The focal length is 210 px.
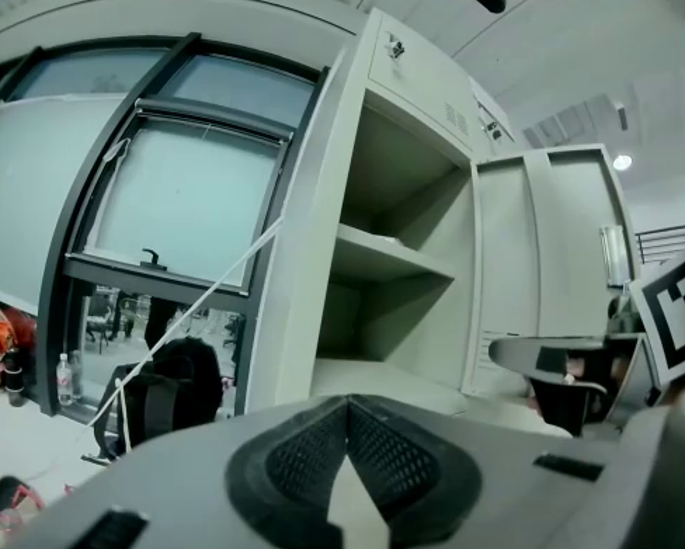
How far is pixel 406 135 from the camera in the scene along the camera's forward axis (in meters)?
0.340

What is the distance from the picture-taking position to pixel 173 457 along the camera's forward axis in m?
0.041

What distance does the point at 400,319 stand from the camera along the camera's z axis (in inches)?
18.67

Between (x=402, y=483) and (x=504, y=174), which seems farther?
(x=504, y=174)

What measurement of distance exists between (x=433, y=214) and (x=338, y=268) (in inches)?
9.86

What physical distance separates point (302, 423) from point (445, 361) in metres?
0.338

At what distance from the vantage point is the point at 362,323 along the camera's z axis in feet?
2.059

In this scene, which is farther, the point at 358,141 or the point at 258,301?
the point at 258,301

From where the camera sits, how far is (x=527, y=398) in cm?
20.6

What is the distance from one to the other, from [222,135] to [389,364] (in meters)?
1.217

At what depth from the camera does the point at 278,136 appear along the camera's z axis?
0.939m

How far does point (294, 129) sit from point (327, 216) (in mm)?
1059

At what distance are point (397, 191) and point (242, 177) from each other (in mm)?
741

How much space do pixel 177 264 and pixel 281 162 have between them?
2.144 feet

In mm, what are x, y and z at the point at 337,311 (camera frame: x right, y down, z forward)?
(-15, 112, 640)

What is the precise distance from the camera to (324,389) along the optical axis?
224 mm

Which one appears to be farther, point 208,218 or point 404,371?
point 208,218

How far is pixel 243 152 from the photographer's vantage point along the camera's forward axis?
910mm

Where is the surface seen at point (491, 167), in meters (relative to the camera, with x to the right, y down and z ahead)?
(0.280, -0.207, 0.333)

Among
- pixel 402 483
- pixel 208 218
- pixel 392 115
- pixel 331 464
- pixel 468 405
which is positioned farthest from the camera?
pixel 208 218

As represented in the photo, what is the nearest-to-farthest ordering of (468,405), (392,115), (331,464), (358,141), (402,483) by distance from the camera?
1. (402,483)
2. (331,464)
3. (468,405)
4. (392,115)
5. (358,141)

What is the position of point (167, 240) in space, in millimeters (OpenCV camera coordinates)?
(-727, -154, 740)

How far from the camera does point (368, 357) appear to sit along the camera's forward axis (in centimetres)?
54.8
